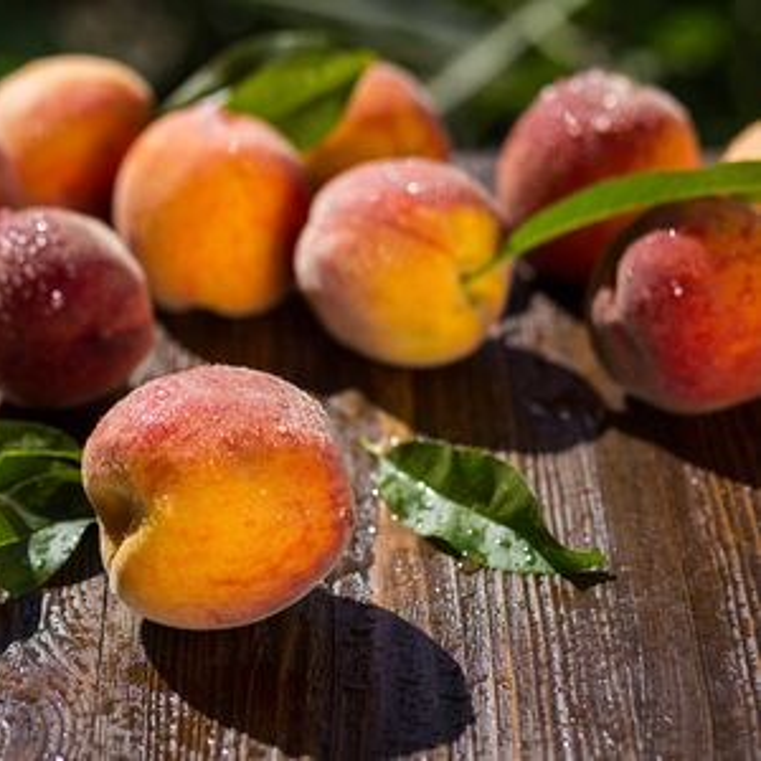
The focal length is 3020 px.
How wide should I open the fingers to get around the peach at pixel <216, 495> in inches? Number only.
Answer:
2.8
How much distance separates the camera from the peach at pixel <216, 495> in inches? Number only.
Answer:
31.5
